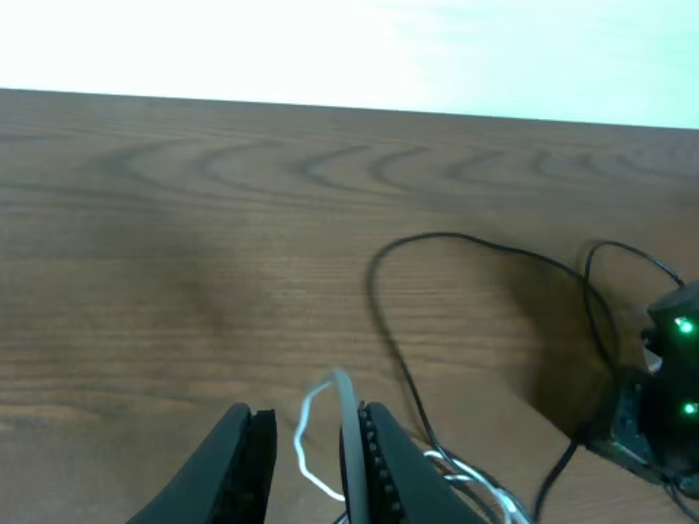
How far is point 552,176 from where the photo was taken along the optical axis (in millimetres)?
661

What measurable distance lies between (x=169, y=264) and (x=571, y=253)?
0.468 metres

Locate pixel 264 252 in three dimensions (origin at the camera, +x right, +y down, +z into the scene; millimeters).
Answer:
(-85, -9, 464)

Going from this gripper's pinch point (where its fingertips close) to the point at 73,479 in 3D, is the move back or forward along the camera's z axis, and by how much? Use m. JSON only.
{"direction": "forward", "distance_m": 0.228}

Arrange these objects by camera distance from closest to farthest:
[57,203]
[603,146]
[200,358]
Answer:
[200,358], [57,203], [603,146]

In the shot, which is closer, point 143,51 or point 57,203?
point 57,203

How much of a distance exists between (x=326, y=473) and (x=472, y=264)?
0.279 meters

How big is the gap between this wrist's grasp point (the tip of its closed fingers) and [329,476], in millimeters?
319

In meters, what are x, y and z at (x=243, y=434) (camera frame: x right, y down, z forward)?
(-0.019, 0.031, 0.083)

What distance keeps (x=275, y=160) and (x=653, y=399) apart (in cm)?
41.1

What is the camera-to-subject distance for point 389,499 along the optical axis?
0.068 m

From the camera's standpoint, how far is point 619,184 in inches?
27.45

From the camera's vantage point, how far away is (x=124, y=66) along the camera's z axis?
0.482 m

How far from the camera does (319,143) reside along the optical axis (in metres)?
0.561

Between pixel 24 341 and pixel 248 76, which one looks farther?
pixel 248 76

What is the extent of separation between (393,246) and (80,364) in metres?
0.321

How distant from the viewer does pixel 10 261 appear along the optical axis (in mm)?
381

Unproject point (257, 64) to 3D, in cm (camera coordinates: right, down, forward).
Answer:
(-10.4, -22.1, 52.2)

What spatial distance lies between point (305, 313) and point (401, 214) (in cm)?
17.4

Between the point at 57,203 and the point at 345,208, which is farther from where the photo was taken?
the point at 345,208

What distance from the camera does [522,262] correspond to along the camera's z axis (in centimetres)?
56.4

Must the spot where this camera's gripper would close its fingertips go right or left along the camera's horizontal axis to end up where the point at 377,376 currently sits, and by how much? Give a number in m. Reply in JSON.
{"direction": "right", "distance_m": 0.034}

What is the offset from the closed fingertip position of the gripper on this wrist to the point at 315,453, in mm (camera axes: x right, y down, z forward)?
(-20, 123, 292)

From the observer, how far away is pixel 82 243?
1.344 feet

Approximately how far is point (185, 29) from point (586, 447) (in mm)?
566

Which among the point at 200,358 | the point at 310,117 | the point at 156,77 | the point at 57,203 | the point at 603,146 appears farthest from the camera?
the point at 603,146

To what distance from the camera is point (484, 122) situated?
67.3 centimetres
